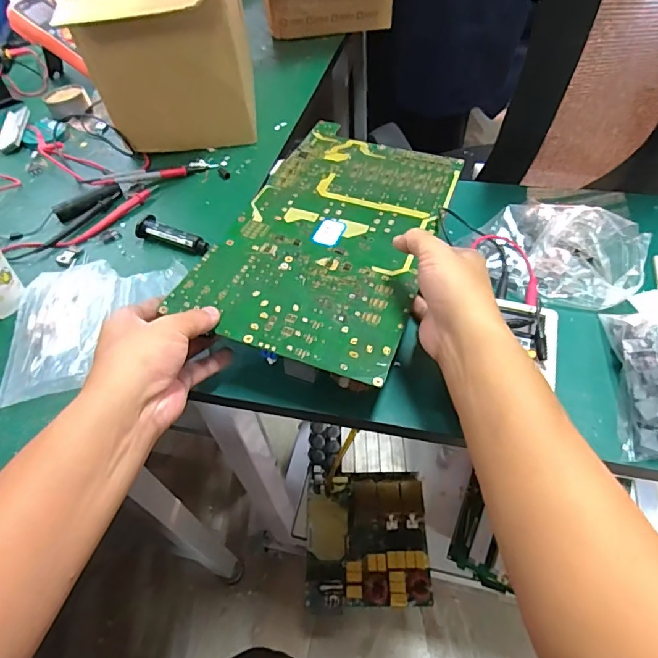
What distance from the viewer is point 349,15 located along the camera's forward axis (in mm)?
873

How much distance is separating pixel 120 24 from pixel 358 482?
80.2 cm

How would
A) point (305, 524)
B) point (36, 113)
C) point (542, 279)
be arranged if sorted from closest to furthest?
point (542, 279), point (36, 113), point (305, 524)

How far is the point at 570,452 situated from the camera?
27.6 centimetres

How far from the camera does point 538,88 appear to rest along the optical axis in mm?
510

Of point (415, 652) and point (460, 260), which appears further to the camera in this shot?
point (415, 652)

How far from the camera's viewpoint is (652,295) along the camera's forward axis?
452 millimetres

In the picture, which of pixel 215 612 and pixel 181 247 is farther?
pixel 215 612

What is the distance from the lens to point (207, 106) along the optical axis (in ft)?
2.05

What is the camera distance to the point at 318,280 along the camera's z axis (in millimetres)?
425

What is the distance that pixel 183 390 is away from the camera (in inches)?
13.94

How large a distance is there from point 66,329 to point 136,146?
317 millimetres

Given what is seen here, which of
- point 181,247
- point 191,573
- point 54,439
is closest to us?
point 54,439

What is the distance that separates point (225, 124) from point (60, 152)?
0.25 meters

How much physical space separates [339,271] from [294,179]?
15.8 cm

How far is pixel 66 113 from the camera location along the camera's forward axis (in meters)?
0.74

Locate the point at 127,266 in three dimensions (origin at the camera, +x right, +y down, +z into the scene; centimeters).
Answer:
(-22.2, -6.9, 51.8)

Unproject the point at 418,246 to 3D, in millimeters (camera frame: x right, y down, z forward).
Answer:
(70, -64, 364)

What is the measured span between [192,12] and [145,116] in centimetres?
15.1

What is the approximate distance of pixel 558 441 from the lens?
279mm

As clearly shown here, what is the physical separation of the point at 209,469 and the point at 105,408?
0.98m

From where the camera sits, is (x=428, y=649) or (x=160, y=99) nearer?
(x=160, y=99)

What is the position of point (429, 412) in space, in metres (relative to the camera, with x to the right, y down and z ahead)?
(0.084, 0.069, 0.389)
